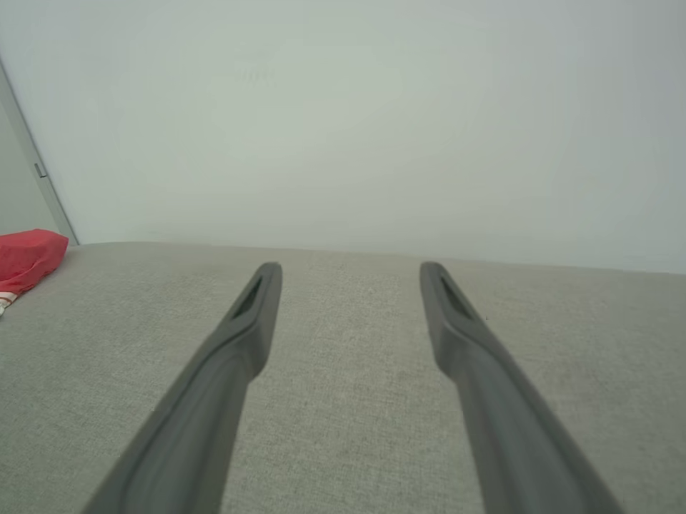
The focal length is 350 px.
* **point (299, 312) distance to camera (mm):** 356
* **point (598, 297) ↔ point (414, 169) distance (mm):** 340
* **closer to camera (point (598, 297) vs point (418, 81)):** point (598, 297)
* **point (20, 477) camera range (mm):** 224
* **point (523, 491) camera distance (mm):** 53
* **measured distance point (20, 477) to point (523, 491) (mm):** 320
